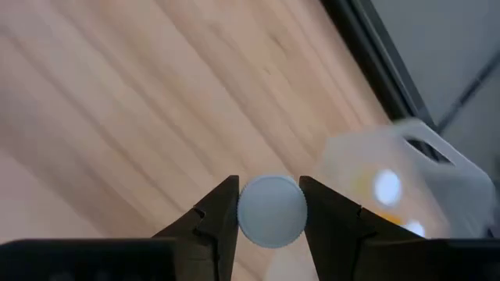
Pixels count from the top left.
Tell me whether the bin @ (406, 183) is left or right of the end effector. Tell me briefly.
=> Relative to my fingers, the bin @ (406, 183) is on my right.
Depth of the bin @ (406, 183) from the viewer in centimeters? Tell me briefly.
=> The estimated depth of the bin @ (406, 183) from the camera is 29.9 centimetres.
What's the depth to the medicine bottle @ (272, 211) in centimeters? Tell me briefly.
=> The medicine bottle @ (272, 211) has a depth from the camera of 9.2 centimetres.
